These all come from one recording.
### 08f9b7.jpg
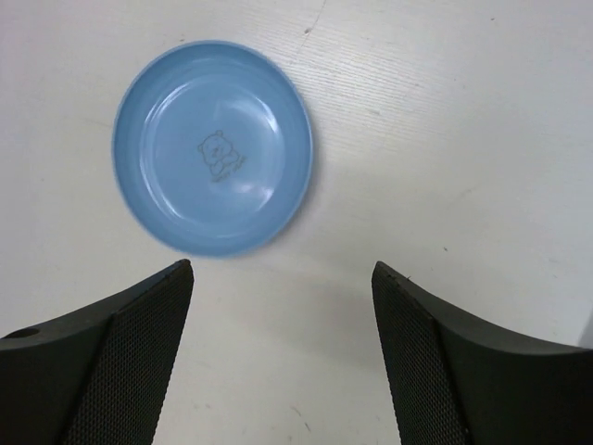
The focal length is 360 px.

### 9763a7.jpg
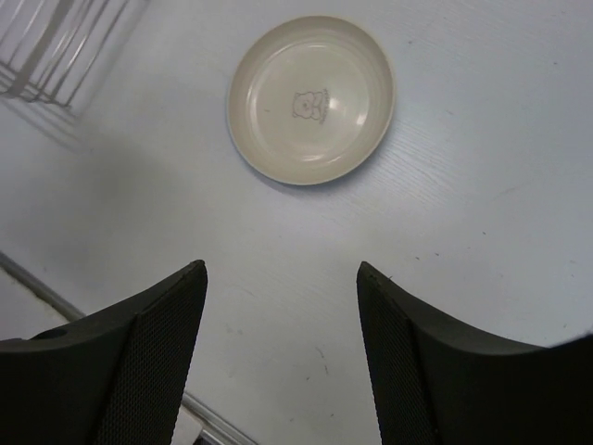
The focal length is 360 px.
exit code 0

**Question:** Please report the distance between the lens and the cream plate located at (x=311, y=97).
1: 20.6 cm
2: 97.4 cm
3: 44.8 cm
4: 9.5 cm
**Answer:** 3

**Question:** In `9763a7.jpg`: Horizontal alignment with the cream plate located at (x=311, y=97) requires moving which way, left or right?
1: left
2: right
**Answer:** 2

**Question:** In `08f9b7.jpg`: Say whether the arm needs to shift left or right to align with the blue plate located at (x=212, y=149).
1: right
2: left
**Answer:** 2

